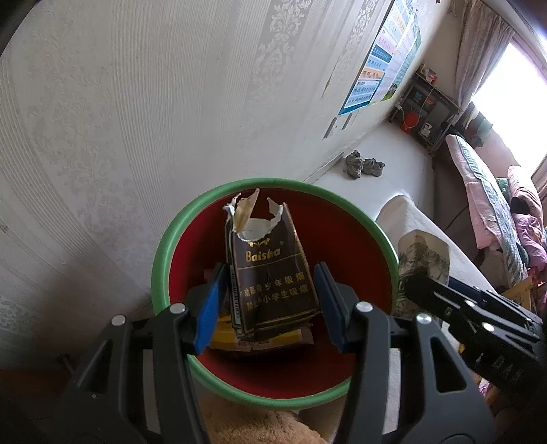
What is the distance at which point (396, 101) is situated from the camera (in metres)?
1.699

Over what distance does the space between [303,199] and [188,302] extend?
195mm

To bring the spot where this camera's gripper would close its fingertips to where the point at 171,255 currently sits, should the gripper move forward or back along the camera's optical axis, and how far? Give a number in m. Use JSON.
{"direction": "forward", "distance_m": 0.030}

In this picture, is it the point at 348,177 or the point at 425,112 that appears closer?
the point at 348,177

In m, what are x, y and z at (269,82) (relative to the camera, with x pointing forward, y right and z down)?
(0.268, -0.003, -0.197)

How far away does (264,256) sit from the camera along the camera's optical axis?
123 millimetres

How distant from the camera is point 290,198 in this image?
10.02 inches

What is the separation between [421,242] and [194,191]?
309 millimetres

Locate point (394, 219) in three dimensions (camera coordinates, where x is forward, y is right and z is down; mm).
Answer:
(335, 222, 8)

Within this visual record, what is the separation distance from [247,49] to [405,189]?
1.376m

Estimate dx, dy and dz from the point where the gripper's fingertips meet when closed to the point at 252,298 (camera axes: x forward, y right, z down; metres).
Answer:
(-0.021, -0.011, 0.011)

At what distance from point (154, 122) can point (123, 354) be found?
0.205m

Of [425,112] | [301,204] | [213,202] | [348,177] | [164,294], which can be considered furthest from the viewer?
[425,112]

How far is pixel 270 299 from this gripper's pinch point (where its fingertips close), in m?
0.023

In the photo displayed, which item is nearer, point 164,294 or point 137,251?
point 164,294

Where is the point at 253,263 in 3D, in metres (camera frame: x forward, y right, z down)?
(0.120, -0.010, 0.028)

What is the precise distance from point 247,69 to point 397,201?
0.350 m

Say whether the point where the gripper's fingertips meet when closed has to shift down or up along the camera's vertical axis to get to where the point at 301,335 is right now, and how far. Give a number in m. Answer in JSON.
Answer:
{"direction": "down", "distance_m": 0.117}

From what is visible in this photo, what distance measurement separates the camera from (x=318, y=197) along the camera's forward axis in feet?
0.815

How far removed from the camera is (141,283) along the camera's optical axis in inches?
13.72

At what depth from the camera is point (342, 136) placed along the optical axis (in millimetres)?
850

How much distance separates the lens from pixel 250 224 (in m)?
0.133

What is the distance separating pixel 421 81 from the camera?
1.601m

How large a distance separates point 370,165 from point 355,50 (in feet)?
2.764

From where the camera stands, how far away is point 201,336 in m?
0.071

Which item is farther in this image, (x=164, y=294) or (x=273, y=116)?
(x=273, y=116)

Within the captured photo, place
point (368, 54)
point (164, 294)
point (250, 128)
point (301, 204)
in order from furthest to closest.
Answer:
point (368, 54), point (250, 128), point (301, 204), point (164, 294)
